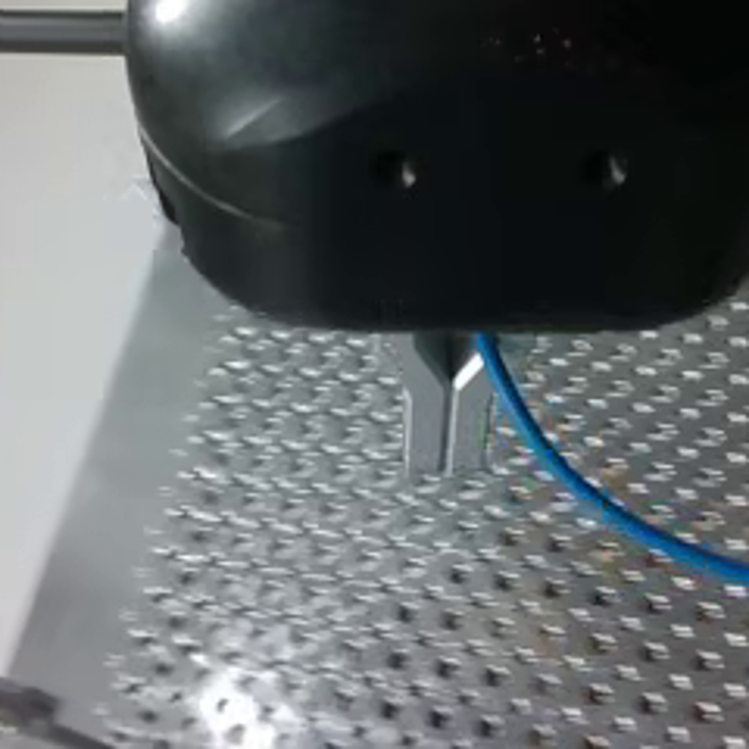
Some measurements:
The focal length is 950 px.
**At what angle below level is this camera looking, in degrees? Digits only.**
57

